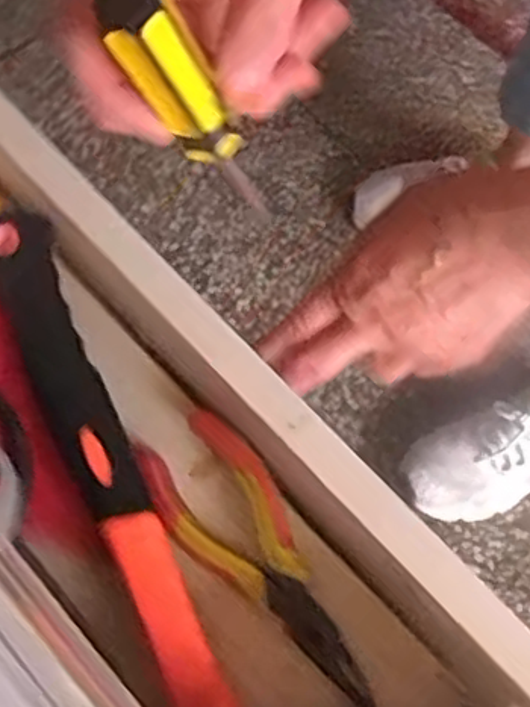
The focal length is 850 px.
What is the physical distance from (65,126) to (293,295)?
39.4 cm

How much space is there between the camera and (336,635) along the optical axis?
0.407 metres

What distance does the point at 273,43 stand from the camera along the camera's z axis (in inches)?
10.80

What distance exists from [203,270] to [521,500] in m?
0.465

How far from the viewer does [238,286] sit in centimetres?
105.9

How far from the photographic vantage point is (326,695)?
1.296ft

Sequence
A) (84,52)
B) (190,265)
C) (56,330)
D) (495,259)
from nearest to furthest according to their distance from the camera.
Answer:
(84,52) → (495,259) → (56,330) → (190,265)

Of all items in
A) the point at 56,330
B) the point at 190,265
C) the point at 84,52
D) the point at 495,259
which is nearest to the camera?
the point at 84,52

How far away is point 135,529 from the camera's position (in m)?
0.411

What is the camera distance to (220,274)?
1064mm

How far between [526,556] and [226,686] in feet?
2.046

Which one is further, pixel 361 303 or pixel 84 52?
pixel 361 303

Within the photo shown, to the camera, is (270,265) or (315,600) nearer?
(315,600)

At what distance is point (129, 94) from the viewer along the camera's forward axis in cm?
27.2

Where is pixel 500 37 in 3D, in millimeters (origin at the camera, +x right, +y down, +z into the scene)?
(347, -467, 1220)

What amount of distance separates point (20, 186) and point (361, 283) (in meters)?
0.195

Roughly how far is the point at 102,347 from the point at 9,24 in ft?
3.177

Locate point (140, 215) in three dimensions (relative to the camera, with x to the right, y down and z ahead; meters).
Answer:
(-0.159, -0.177, 1.097)

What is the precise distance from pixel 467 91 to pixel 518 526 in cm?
61.2

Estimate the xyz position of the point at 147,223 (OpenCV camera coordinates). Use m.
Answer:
(-0.149, -0.166, 1.091)

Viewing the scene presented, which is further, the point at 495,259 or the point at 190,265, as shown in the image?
the point at 190,265

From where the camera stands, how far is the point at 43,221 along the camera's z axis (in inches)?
18.19

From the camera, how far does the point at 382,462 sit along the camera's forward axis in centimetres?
93.7
